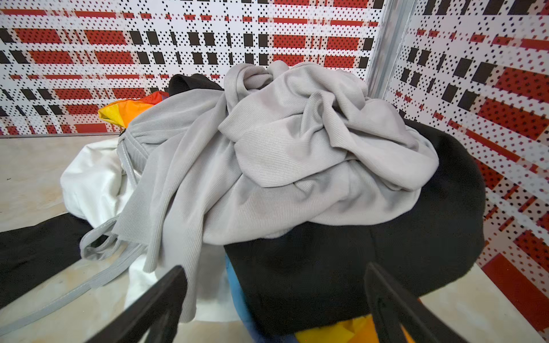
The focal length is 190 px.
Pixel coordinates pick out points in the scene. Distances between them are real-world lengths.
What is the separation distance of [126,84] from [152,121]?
1.083 ft

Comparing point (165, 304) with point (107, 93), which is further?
point (107, 93)

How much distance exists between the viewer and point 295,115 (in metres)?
0.162

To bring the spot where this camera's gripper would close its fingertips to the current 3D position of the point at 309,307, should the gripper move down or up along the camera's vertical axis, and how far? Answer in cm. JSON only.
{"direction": "down", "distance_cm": 3.4}

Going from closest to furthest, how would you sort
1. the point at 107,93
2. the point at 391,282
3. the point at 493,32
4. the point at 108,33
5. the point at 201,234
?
1. the point at 391,282
2. the point at 201,234
3. the point at 493,32
4. the point at 108,33
5. the point at 107,93

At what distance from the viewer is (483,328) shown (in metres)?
0.174

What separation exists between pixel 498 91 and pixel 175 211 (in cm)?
37.5

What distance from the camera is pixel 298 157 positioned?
0.447 feet

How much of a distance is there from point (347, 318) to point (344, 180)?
87 mm

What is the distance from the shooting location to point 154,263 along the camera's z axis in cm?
14.5

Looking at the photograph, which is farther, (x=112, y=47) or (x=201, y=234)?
(x=112, y=47)

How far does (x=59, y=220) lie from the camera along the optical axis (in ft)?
0.766

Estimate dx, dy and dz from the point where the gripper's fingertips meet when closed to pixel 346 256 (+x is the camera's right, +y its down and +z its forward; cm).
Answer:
(4.7, 0.6, 3.7)

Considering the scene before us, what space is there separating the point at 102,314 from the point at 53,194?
0.725ft

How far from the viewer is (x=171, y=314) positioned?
8.5 cm

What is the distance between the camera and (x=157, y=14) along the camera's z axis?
0.361 m

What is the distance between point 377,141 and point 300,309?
5.09 inches

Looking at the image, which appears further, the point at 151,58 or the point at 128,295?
the point at 151,58

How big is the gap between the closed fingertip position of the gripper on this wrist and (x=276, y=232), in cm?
4.0

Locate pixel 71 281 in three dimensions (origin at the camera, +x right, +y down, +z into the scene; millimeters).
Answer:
(-204, 106, 190)

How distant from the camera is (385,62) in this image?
1.324ft

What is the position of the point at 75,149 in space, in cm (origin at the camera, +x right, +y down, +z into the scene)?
(-39.2, -3.3, 37.2)

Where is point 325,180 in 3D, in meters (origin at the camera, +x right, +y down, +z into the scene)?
(0.034, 0.009, 0.139)

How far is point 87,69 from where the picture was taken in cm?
40.1

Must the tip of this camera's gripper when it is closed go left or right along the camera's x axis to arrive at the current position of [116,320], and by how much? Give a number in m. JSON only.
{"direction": "left", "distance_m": 0.053}

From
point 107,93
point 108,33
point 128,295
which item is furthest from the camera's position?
point 107,93

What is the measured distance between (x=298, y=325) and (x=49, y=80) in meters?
0.627
